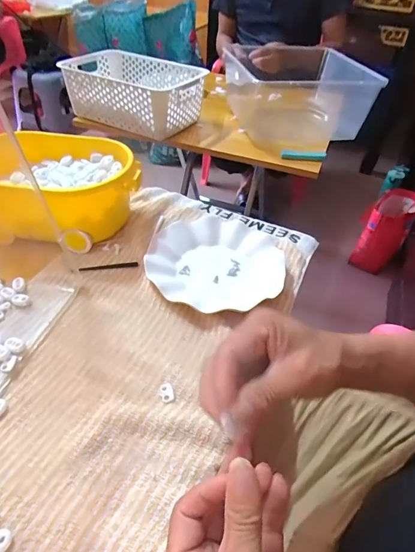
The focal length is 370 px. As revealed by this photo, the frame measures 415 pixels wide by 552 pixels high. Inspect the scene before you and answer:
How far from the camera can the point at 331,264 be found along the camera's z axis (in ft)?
4.889

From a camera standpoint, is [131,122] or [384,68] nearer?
[131,122]

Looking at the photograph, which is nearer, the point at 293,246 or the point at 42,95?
the point at 293,246

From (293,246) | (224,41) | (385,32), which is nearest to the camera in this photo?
(293,246)

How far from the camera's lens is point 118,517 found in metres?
0.289

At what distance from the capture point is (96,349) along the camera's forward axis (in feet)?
1.320

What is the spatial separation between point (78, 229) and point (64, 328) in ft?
0.478

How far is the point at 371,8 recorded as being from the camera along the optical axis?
4.940ft

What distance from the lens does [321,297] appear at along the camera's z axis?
1.508m

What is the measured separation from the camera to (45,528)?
0.924 ft

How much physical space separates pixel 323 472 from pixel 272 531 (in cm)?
16.6

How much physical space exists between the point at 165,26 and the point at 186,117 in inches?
36.13

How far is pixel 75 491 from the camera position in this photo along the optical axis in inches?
11.85

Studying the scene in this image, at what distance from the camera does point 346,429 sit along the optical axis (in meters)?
0.395

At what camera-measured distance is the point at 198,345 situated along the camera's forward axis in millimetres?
413

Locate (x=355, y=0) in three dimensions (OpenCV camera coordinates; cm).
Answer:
(58.6, -108.8, 144.4)

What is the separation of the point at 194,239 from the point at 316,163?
0.410 metres

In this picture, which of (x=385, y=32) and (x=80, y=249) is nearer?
(x=80, y=249)

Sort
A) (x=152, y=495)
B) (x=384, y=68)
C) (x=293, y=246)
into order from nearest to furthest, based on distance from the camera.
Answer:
(x=152, y=495), (x=293, y=246), (x=384, y=68)

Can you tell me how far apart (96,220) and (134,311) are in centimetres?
14.3

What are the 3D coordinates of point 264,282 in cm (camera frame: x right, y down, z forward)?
(7.3, 0.8, 46.4)

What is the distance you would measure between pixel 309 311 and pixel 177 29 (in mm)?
1267

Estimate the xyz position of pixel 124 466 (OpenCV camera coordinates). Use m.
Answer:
(-0.072, 0.165, 0.317)
